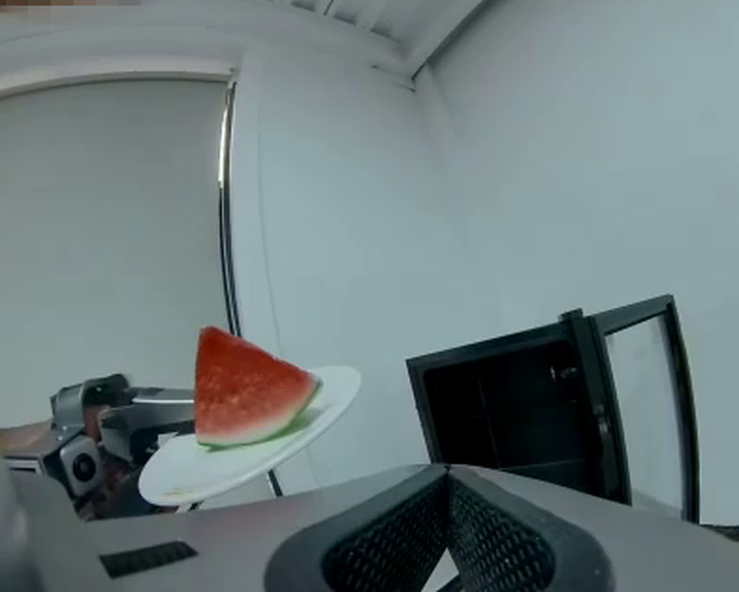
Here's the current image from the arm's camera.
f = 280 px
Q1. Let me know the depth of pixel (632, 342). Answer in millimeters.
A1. 406

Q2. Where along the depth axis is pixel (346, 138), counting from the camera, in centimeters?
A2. 126.2

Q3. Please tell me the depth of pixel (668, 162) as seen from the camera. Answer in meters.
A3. 0.564

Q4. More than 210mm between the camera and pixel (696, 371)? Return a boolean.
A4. True

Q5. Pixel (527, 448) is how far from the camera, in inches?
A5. 25.2

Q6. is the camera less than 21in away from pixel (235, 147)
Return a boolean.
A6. False

